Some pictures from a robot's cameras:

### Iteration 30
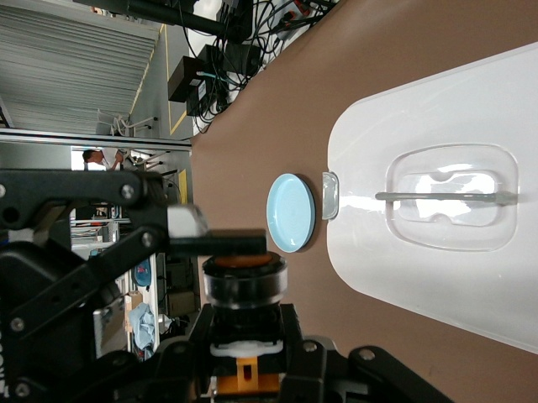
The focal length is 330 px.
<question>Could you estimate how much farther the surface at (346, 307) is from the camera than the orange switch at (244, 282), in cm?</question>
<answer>Approx. 50.1 centimeters.</answer>
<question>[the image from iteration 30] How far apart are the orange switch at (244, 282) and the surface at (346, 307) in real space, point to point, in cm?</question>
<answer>Approx. 55.0 centimeters.</answer>

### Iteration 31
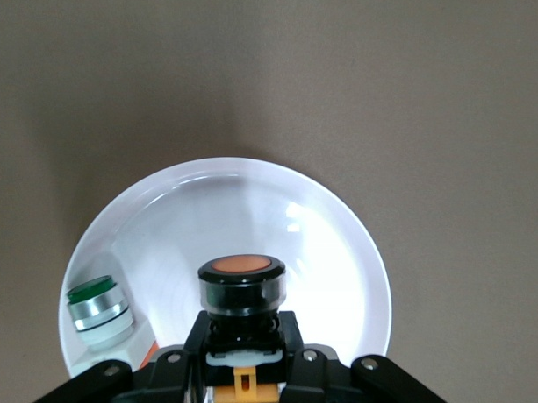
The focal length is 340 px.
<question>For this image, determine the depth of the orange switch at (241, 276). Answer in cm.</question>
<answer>Approx. 11.9 centimeters.</answer>
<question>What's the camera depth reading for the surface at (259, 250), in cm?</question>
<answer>Approx. 19.4 centimeters.</answer>
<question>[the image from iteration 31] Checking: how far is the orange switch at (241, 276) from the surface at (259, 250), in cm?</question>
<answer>Approx. 7.5 centimeters.</answer>
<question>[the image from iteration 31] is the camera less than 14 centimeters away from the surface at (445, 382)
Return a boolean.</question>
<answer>False</answer>
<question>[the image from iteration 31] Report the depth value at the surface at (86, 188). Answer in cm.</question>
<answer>Approx. 18.9 centimeters.</answer>
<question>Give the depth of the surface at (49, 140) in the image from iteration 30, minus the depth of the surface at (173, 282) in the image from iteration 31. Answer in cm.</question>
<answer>99.2 centimeters.</answer>
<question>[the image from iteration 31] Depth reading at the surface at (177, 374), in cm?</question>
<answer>Approx. 10.5 centimeters.</answer>
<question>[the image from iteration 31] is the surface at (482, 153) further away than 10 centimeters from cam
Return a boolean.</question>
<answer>True</answer>
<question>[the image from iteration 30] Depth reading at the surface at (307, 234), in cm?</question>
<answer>Approx. 69.5 centimeters.</answer>
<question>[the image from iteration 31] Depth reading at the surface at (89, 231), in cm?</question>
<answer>Approx. 17.0 centimeters.</answer>
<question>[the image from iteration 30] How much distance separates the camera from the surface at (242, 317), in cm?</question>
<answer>Approx. 11.6 centimeters.</answer>
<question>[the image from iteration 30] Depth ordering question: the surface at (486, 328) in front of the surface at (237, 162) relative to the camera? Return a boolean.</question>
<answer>True</answer>
